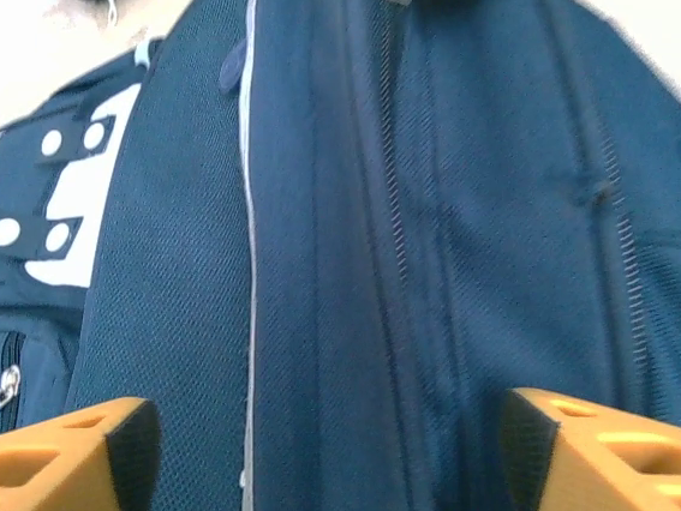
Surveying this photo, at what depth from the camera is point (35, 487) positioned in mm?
60

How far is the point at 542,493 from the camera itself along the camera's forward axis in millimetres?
79

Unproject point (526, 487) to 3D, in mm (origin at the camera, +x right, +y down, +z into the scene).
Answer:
(33, 41, 84)

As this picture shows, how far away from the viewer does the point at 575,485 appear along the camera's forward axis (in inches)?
2.70

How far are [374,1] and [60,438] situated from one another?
115mm

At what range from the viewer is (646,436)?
73 mm

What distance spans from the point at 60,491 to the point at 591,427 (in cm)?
7.7

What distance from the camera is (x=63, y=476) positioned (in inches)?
2.46

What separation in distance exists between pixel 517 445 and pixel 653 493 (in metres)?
0.031

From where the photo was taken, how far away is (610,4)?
28.0 cm

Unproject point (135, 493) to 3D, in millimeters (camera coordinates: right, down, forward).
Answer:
(-37, 43, 83)

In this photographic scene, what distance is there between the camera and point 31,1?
55.0cm

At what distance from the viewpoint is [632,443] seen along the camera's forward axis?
0.073m

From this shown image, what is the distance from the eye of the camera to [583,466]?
0.066 metres

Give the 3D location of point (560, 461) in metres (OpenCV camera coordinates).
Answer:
(0.033, 0.031, 0.072)
